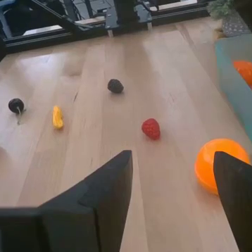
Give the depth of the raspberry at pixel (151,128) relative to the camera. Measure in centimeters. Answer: about 30.1 centimeters
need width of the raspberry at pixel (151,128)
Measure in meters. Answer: about 0.025 meters
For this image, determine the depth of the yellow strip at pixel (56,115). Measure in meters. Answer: about 0.358 meters
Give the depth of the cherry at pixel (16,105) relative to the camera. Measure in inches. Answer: about 15.1 inches
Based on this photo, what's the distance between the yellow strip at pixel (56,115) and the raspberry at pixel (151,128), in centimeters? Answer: about 16.2 centimeters
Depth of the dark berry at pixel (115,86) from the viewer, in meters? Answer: about 0.388 meters
